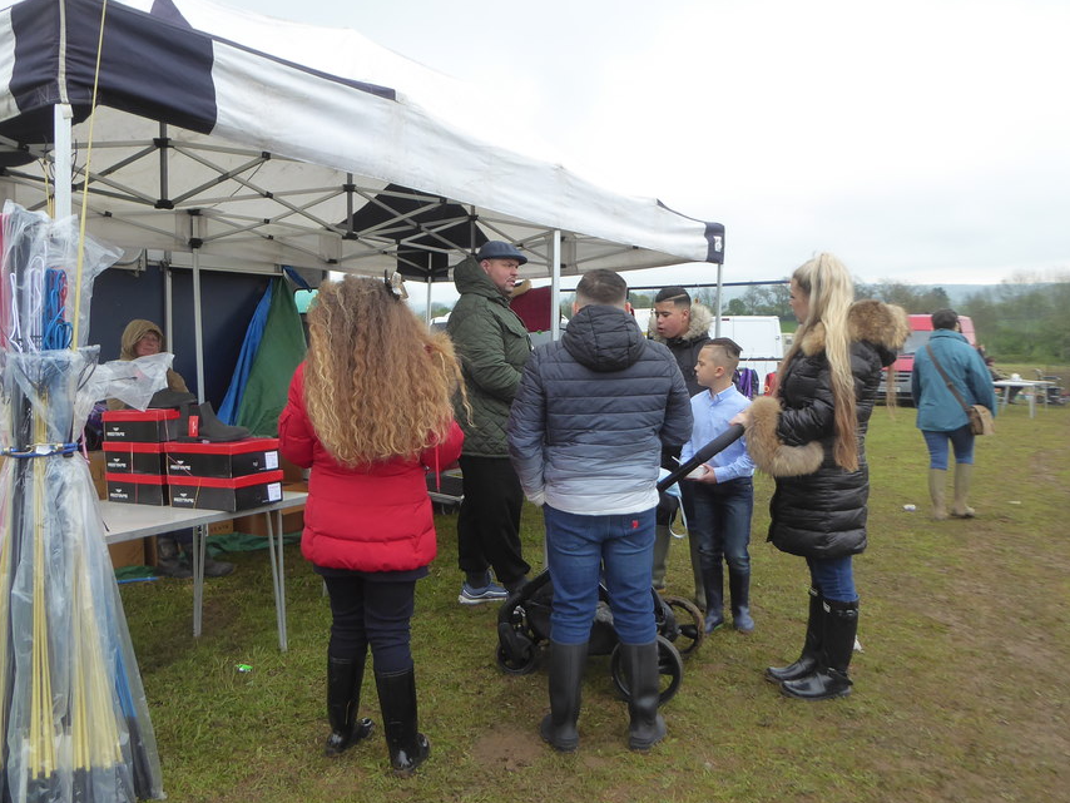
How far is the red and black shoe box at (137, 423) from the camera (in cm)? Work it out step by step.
Edges: (103, 425), (177, 425)
True span: about 31.1 cm
Span in the image = 177 - 103 = 74 px
Focal length: about 760 px
Distance from the camera = focal length * true span / span in the image = 760 * 31.1 / 74 = 319.4 cm
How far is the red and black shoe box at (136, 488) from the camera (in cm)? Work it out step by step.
Edges: (106, 486), (167, 490)
True span: about 25.5 cm
Span in the image = sqrt((167 - 106)^2 + (490 - 486)^2) = 61 px
Distance from the camera = focal length * true span / span in the image = 760 * 25.5 / 61 = 317.7 cm
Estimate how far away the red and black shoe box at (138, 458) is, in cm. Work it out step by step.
Edges: (105, 458), (166, 459)
True span: about 25.5 cm
Span in the image = sqrt((166 - 105)^2 + (459 - 458)^2) = 61 px
Distance from the camera = focal length * true span / span in the image = 760 * 25.5 / 61 = 317.7 cm
